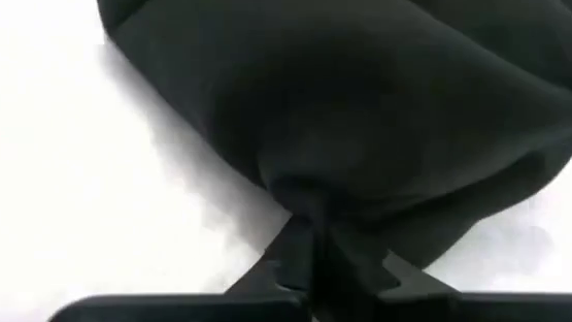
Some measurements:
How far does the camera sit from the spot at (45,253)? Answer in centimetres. Around 8.0 cm
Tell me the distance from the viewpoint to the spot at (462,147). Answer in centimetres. Around 8.8 cm
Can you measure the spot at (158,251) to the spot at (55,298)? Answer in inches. Around 1.0 in
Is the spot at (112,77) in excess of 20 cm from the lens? No
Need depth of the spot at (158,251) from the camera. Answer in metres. Around 0.088 m
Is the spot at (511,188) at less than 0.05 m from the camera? No
